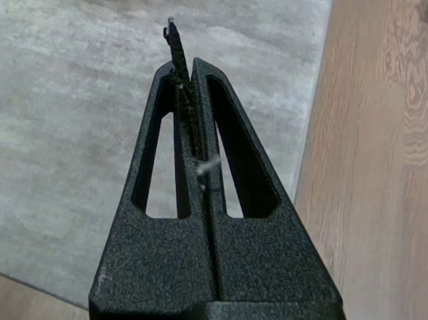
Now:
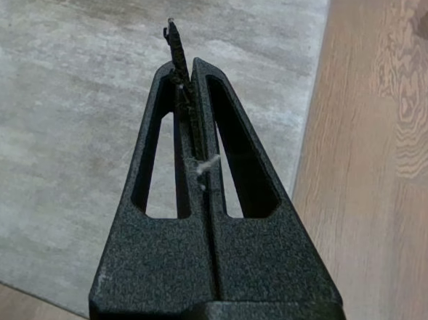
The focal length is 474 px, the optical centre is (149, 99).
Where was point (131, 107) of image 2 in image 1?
[131, 94]
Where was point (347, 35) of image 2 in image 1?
[352, 22]
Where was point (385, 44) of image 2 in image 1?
[391, 31]
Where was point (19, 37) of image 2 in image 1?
[16, 23]
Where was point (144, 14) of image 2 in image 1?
[144, 0]
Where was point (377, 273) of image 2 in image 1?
[386, 262]
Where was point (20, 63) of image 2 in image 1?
[17, 49]
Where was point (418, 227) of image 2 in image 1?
out of view
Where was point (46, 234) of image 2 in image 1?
[43, 222]
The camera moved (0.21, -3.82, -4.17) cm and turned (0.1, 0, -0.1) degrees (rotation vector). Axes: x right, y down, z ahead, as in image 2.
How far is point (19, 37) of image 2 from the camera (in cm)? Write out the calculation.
Match in image 1: (16, 23)
Lens distortion: small
With the camera's turn undone = (16, 23) rotated by (-0.1, 0, 0.1) degrees = (16, 24)
Parallax in y = 24 - 37 = -13 px
Pixels from centre = 24 - 99 = -75 px
Depth = (focal length * move down - pixels from centre * move ahead) / parallax = (474 * (-3.82) - (-75) * (-4.17)) / (-13) = (-1810.68 - 312.75) / (-13) = -2123.43 / (-13) = 163.3 cm
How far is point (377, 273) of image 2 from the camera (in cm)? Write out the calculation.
Match in image 1: (386, 262)
Lens distortion: small
With the camera's turn undone = (386, 262) rotated by (-0.1, 0, 0.1) degrees = (386, 263)
Parallax in y = 263 - 273 = -10 px
Pixels from centre = 263 - 99 = 164 px
Depth = (focal length * move down - pixels from centre * move ahead) / parallax = (474 * (-3.82) - 164 * (-4.17)) / (-10) = (-1810.68 - (-683.88)) / (-10) = -1126.8 / (-10) = 112.7 cm
